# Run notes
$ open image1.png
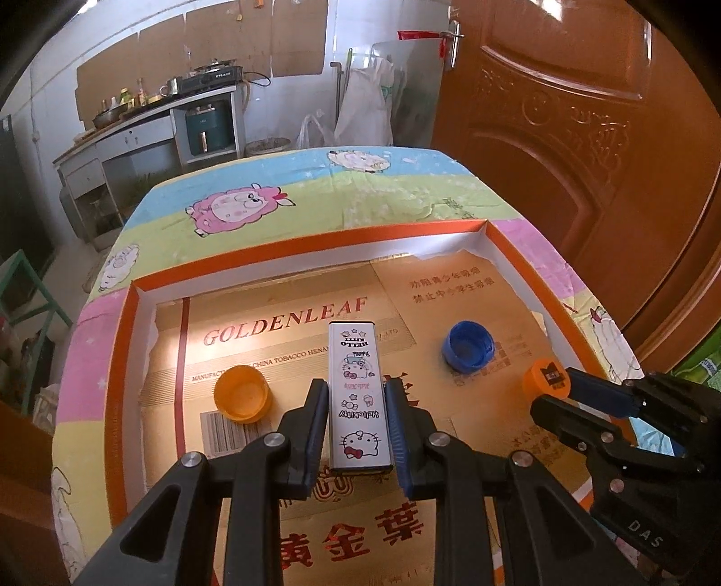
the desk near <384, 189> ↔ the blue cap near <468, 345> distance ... 229 mm
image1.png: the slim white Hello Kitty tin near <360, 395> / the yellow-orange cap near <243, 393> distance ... 64 mm
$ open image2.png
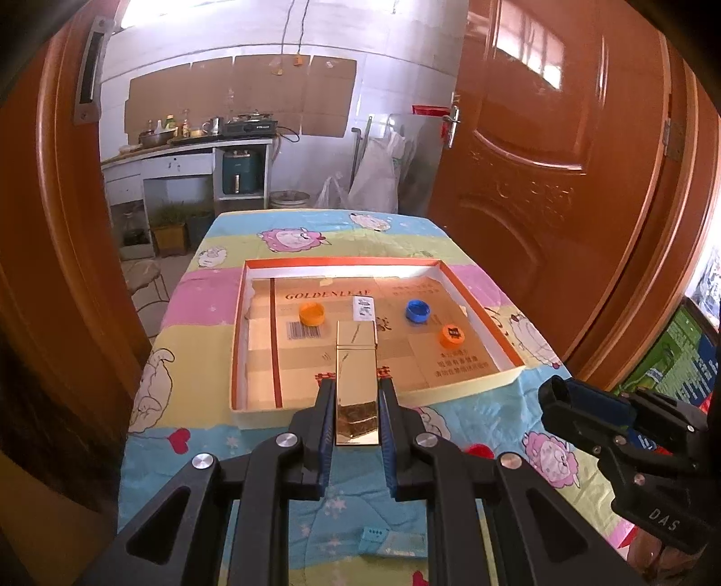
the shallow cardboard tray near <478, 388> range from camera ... 261 mm
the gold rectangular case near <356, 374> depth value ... 117 mm
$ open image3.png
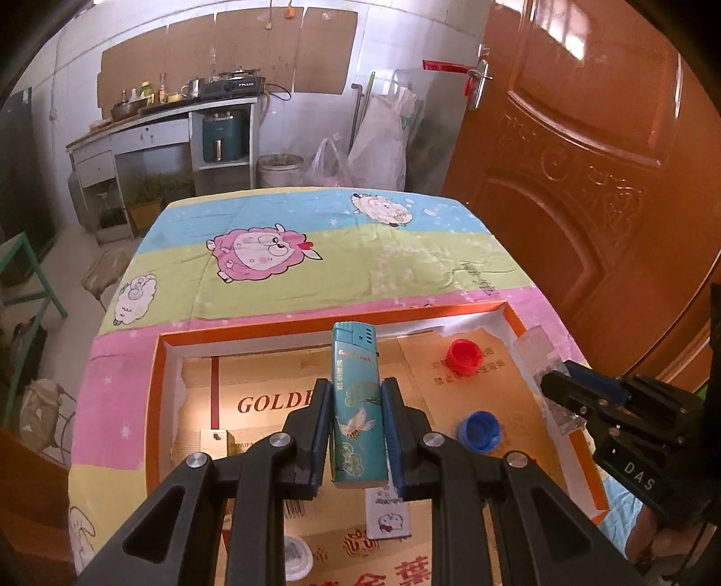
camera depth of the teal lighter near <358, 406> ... 111 mm
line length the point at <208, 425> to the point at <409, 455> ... 146 mm
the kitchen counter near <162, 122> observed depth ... 840 mm
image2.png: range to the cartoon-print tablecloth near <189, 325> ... 281 mm
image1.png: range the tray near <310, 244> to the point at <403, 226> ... 72 mm
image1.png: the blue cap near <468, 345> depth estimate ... 159 mm
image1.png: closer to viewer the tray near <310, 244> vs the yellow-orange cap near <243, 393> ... the yellow-orange cap
